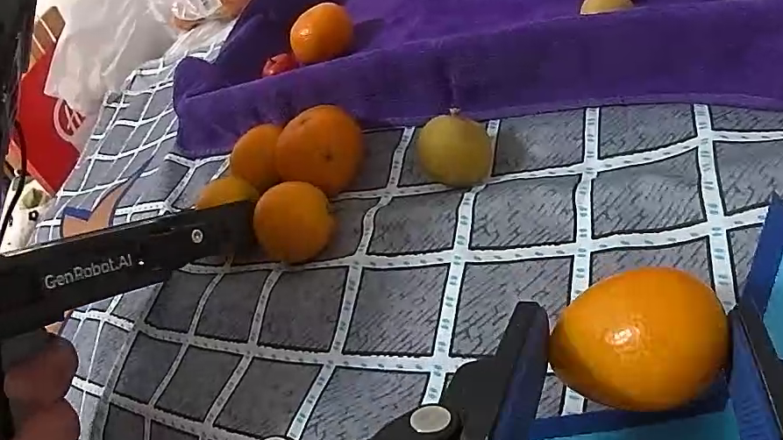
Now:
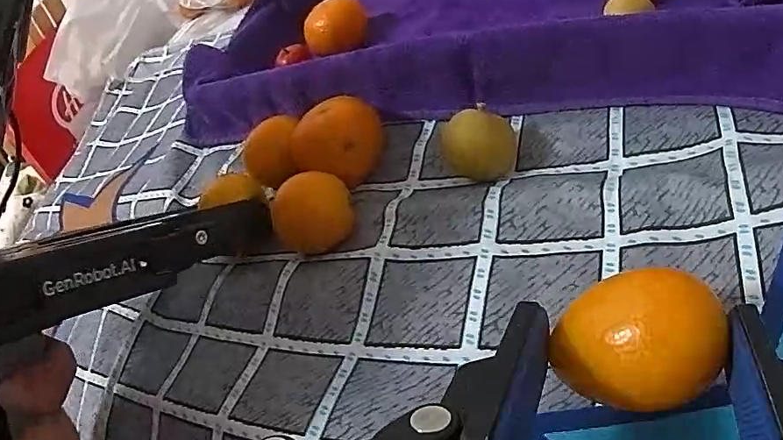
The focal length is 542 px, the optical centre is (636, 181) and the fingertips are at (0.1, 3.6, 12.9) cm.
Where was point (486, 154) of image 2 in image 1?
[462, 159]
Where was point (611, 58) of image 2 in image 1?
[592, 58]
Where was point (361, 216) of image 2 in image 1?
[342, 224]
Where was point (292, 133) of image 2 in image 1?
[275, 143]
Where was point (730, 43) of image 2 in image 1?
[713, 39]
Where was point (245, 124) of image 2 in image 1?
[232, 135]
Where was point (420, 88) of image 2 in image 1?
[405, 94]
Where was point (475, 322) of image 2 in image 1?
[447, 330]
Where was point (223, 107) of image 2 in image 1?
[211, 120]
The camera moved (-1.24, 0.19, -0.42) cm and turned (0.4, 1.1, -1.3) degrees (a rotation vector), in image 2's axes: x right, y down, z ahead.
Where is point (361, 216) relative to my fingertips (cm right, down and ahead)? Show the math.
In image 1: (342, 224)
Lens distortion: too large to triangulate
Estimated depth ≈ 19.4 cm
Right of the camera ≈ -10.8 cm
Down from the camera ≈ 1.4 cm
Offset = (right, down, depth) - fingertips = (-10.8, 1.4, 19.4) - (0.1, 3.6, 12.9) = (-10.9, -2.2, 6.5) cm
Between the fingers? no
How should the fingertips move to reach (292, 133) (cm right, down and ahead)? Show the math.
In image 1: (275, 143)
Lens distortion: too large to triangulate
Estimated depth ≈ 20.8 cm
Right of the camera ≈ -15.5 cm
Down from the camera ≈ -2.2 cm
Offset = (right, down, depth) - fingertips = (-15.5, -2.2, 20.8) - (0.1, 3.6, 12.9) = (-15.6, -5.8, 7.9) cm
Between the fingers? no
